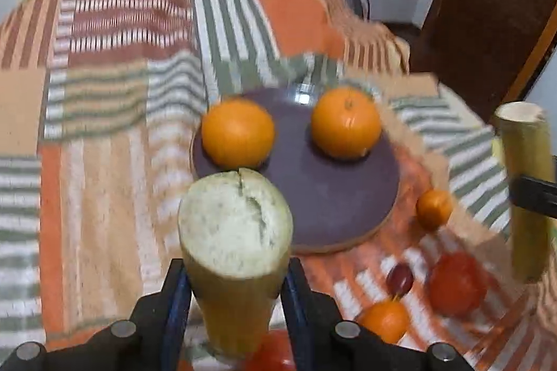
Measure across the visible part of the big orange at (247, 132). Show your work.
Actual size ≈ 6.2 cm
Edge pixels: (201, 136), (274, 130)
Size in the image = sqrt((274 - 201)^2 + (136 - 130)^2) = 73 px
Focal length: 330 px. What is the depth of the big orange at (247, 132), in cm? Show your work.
Distance = focal length * actual size / size in the image = 330 * 6.2 / 73 = 28.0 cm
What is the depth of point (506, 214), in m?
0.258
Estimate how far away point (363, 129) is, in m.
0.271
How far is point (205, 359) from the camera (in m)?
0.194
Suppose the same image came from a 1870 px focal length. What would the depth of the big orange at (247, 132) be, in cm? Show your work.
Distance = focal length * actual size / size in the image = 1870 * 6.2 / 73 = 158.8 cm
